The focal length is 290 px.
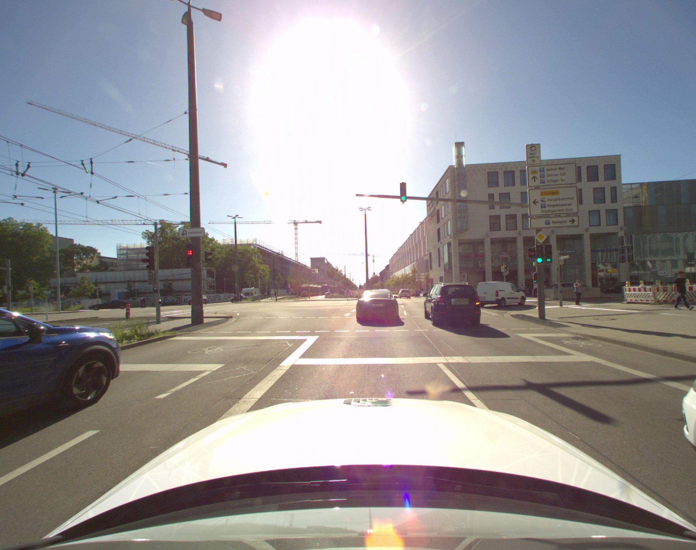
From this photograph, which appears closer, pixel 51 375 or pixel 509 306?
pixel 51 375

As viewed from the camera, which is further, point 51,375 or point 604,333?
point 604,333

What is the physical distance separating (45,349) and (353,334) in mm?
7134

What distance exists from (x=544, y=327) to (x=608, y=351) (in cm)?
412

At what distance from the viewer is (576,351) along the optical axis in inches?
250

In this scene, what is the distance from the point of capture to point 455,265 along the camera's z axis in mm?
46357

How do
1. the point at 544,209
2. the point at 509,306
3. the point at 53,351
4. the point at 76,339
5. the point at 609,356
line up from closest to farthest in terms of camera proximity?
the point at 53,351 → the point at 76,339 → the point at 609,356 → the point at 544,209 → the point at 509,306

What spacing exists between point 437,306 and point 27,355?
10.1 metres

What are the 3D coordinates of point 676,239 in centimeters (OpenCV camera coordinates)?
(5376, -572, 4535)

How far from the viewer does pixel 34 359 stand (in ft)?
11.5

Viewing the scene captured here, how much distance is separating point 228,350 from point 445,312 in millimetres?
7356

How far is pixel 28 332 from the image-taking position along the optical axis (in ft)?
11.2

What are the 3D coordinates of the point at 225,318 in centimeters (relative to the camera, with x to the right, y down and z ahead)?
(-635, 228, 1564)

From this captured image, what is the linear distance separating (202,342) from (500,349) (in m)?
8.25

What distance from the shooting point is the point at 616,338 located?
23.8 ft

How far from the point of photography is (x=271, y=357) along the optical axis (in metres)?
6.74

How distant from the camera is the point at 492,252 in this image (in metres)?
45.7

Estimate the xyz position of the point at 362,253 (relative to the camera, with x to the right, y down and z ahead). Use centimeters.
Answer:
(251, -343, 4882)

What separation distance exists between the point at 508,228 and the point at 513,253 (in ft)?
16.6

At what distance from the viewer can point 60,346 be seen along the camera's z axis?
3820 mm

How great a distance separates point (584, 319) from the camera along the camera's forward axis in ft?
37.1

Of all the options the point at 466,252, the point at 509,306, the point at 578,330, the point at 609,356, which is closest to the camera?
the point at 609,356
